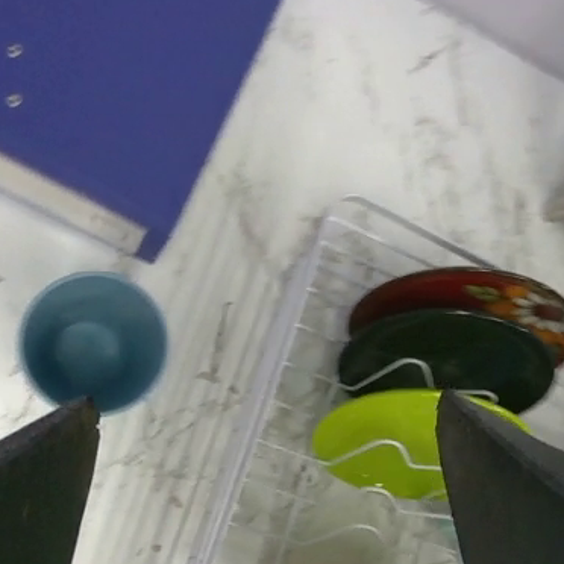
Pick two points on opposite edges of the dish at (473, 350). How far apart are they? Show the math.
True size ≈ 13.8 cm
Edge pixels: (346, 346), (552, 367)
Apparent size = √((552 - 346)² + (367 - 346)²) = 207 px
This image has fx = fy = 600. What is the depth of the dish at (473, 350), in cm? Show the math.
Depth = focal length · true size / apparent size = 600 · 13.8 / 207 = 40.0 cm
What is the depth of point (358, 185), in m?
0.502
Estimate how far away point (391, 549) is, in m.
0.476
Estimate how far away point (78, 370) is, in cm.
40.7
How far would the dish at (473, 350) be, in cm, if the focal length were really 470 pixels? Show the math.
Depth = focal length · true size / apparent size = 470 · 13.8 / 207 = 31.3 cm
